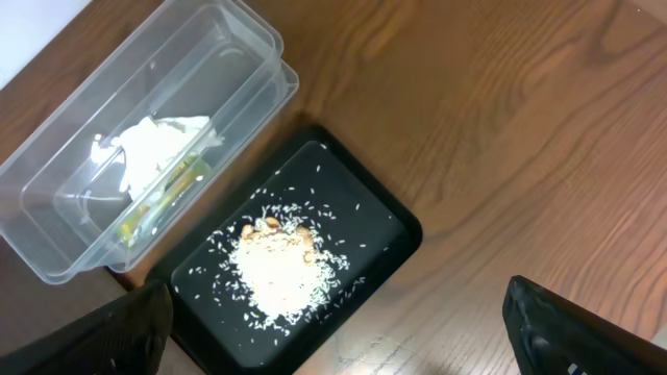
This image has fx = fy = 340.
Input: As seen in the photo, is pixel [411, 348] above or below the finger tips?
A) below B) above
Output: A
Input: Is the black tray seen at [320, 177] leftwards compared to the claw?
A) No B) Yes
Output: B
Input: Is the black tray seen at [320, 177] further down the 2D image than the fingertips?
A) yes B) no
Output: B
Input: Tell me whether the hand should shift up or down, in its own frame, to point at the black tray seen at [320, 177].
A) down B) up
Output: A
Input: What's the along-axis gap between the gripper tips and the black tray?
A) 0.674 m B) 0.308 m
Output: B
